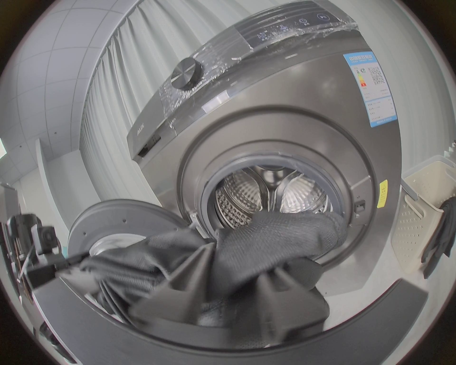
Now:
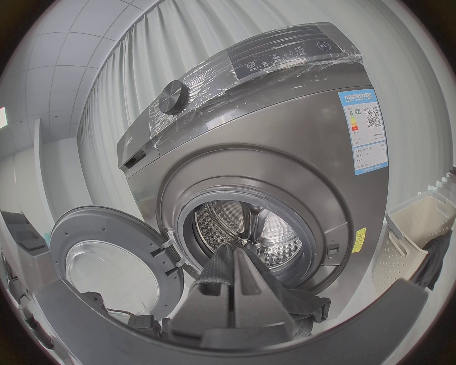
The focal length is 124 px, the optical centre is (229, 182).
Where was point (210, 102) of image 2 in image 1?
[227, 71]
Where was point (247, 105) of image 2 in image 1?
[264, 70]
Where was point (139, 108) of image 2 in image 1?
[138, 106]
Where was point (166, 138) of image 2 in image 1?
[183, 114]
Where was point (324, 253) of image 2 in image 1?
[352, 212]
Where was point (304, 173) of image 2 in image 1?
[325, 128]
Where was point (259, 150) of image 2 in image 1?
[280, 111]
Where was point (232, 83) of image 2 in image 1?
[247, 52]
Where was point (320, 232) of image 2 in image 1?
[347, 189]
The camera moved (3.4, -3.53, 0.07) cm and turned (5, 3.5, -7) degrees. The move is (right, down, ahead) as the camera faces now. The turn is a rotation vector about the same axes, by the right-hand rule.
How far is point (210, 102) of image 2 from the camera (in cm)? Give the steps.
Match in image 1: (227, 71)
Lens distortion: too large to triangulate
Estimated depth: about 15.9 cm
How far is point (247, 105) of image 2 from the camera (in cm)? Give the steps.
Match in image 1: (264, 70)
Lens distortion: too large to triangulate
Estimated depth: about 14.9 cm
